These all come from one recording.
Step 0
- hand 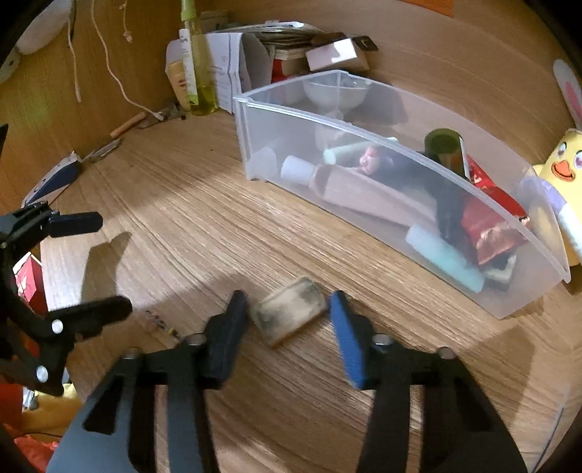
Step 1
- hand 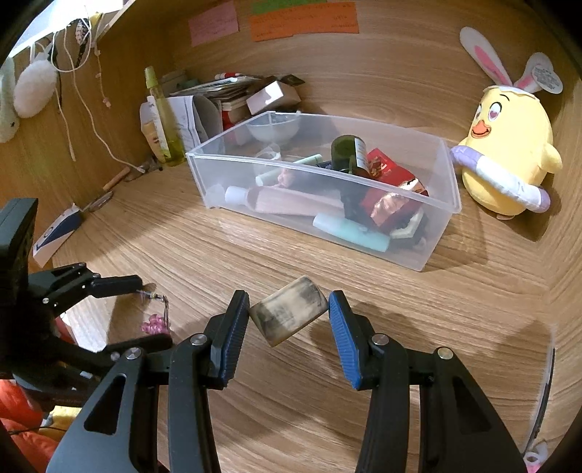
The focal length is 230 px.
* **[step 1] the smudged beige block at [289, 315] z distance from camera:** 4.5 inches
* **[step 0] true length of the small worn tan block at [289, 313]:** 1.5 inches
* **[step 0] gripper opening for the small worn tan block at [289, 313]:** 0.9 inches
